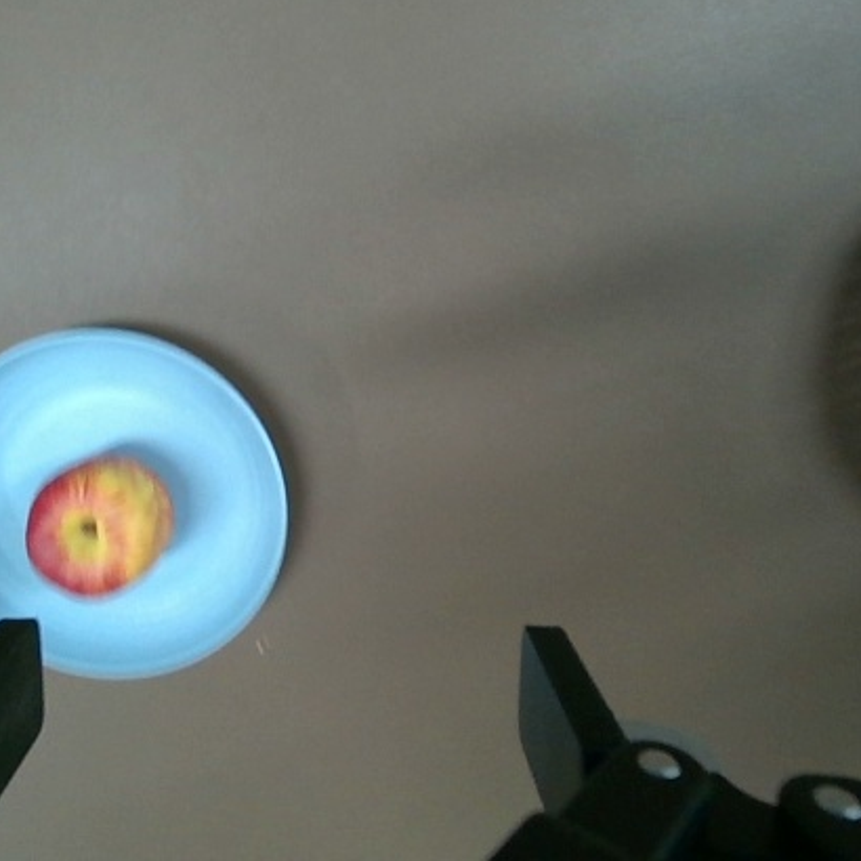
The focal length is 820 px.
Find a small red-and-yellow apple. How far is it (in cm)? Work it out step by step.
Pixel: (101, 523)
Opposite edges: (32, 559), (166, 493)
Span in the image = sqrt((166 - 32)^2 + (559 - 493)^2) = 149 px
Actual span ≈ 7.3 cm
Depth = focal length * actual span / span in the image = 820 * 7.3 / 149 = 40.2 cm
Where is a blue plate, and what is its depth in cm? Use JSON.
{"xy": [72, 397], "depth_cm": 44.5}
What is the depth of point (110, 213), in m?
0.43
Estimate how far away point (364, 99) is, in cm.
41.9
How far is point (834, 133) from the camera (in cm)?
42.1
